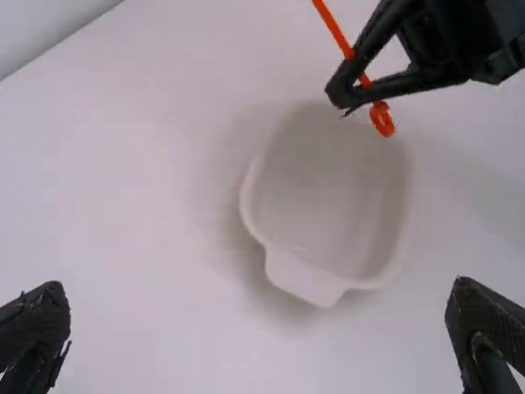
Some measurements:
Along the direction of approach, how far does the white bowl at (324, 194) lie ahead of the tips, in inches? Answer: About 10.1 in
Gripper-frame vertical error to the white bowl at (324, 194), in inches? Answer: Down by 5.0 in
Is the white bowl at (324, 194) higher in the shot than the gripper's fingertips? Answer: Yes
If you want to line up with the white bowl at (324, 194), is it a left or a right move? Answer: Right
